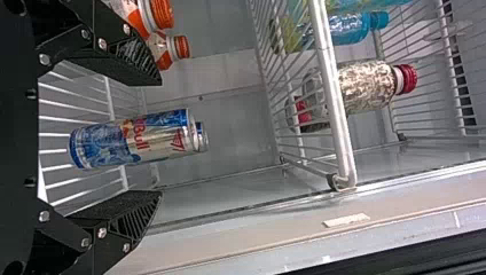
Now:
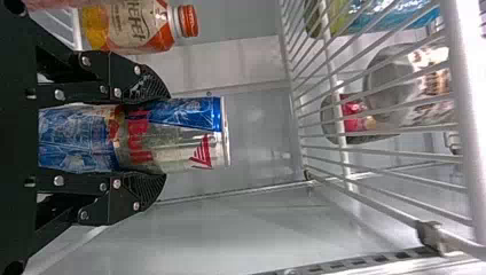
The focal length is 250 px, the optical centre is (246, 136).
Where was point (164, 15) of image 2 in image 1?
[164, 45]
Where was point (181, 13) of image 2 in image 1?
[177, 42]
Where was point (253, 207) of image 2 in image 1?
[238, 183]
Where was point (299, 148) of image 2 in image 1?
[275, 138]
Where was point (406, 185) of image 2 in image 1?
hidden
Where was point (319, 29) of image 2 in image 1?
[278, 48]
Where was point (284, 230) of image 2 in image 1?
[255, 192]
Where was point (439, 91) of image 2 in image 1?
hidden
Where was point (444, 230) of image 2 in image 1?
[336, 176]
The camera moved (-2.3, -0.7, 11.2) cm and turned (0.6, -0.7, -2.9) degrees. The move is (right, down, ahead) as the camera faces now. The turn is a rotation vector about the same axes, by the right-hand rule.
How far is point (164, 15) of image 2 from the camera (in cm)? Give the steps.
In image 1: (164, 45)
Lens distortion: small
Corrected for the turn = (164, 45) rotated by (-0.6, 0.7, 2.9) degrees = (172, 44)
Disparity in y = 44 - 15 = 29 px
Pixels from centre = 44 - 136 = -92 px
Depth = (focal length * move down - pixels from centre * move ahead) / disparity = (250 * (-0.7) - (-92) * 11.2) / 29 = (-175 - (-1030.4)) / 29 = 855.4 / 29 = 29.5 cm
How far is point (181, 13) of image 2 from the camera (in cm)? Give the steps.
In image 1: (177, 42)
Lens distortion: small
Corrected for the turn = (177, 42) rotated by (-0.6, 0.7, 2.9) degrees = (185, 42)
Disparity in y = 42 - 13 = 29 px
Pixels from centre = 42 - 136 = -94 px
Depth = (focal length * move down - pixels from centre * move ahead) / disparity = (250 * (-0.7) - (-94) * 11.2) / 29 = (-175 - (-1052.8)) / 29 = 877.8 / 29 = 30.3 cm
